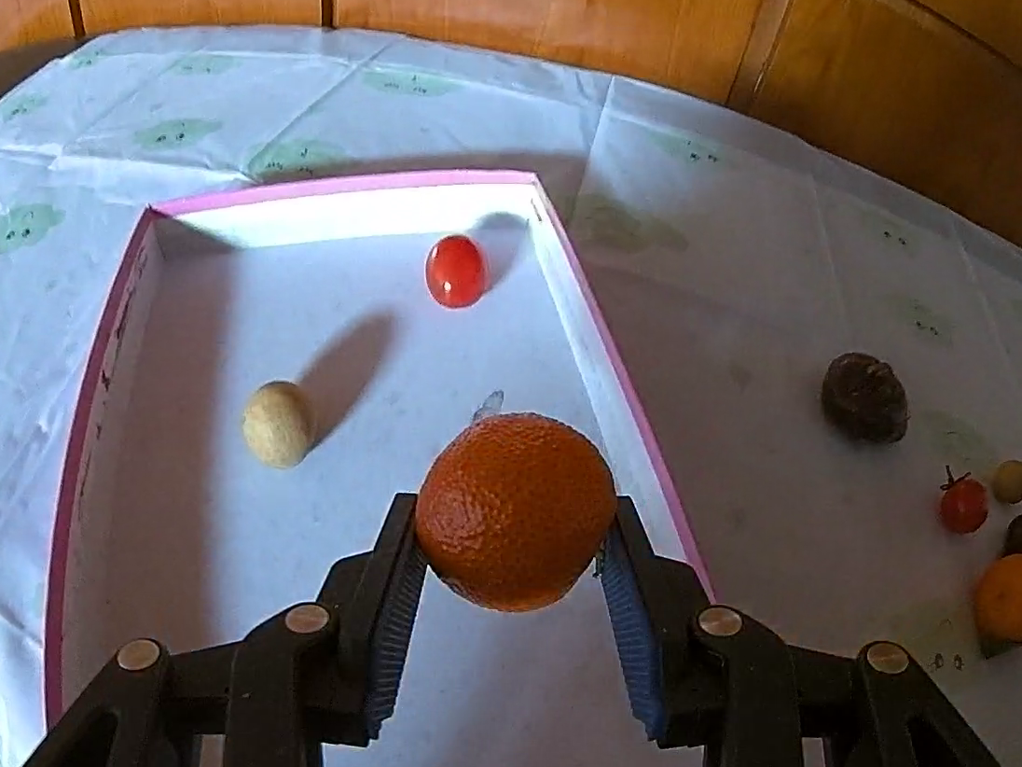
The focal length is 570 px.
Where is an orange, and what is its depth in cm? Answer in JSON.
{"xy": [517, 501], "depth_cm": 9.4}
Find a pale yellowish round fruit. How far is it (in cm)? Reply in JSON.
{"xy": [279, 417], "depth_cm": 16.9}
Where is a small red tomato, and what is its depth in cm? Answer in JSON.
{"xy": [962, 506], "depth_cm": 19.6}
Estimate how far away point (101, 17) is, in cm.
45.4
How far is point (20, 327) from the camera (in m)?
0.202
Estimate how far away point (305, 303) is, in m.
0.228
